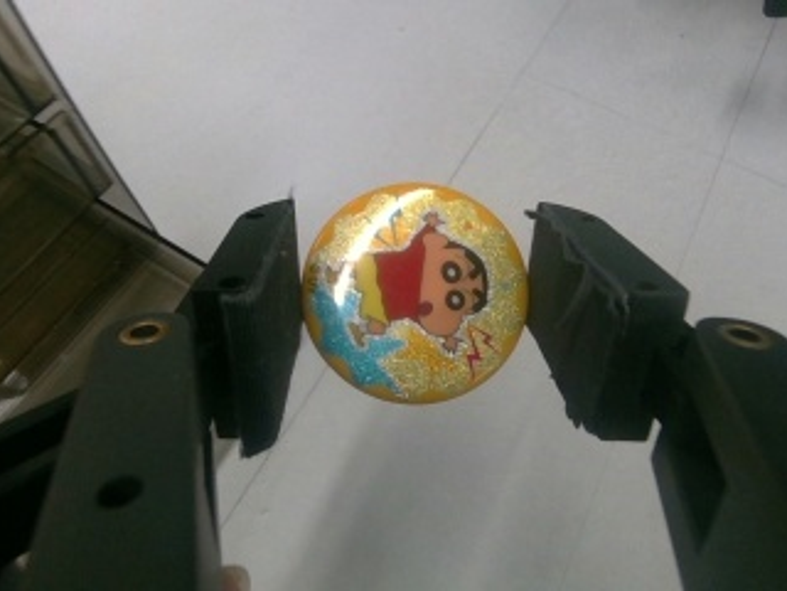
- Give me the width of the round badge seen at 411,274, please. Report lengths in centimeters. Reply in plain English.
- The width of the round badge seen at 411,274 is 3.9 centimeters.
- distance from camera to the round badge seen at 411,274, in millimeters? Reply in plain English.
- In this image, the depth of the round badge seen at 411,274 is roughly 92 millimeters.
